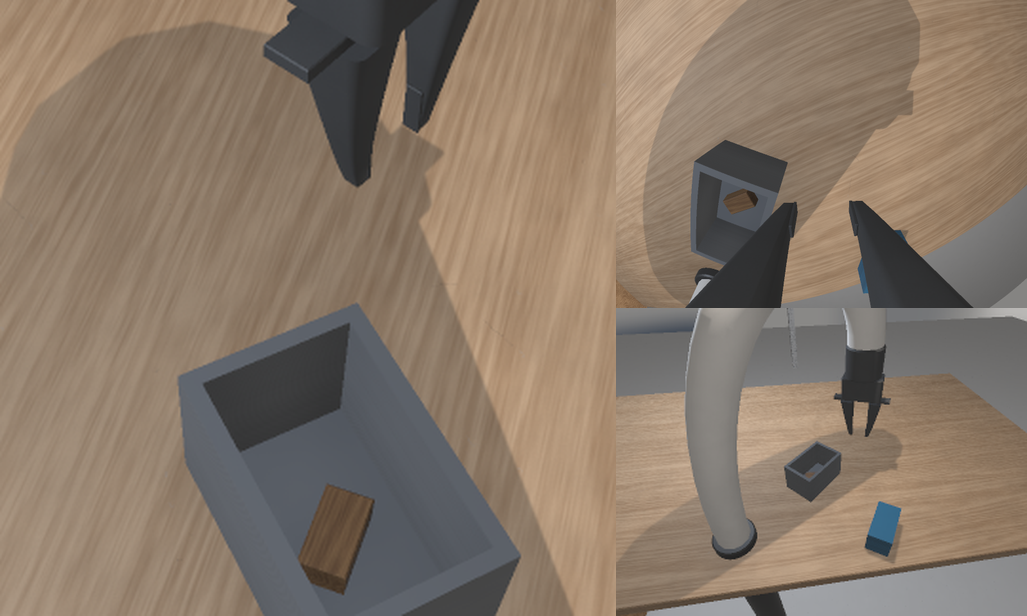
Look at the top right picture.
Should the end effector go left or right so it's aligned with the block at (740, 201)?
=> The answer is left.
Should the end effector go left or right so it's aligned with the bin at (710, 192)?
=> The answer is left.
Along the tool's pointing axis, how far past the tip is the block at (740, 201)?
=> 9.9 cm from the fingertips.
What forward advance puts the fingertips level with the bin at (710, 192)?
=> Still 7.9 cm.
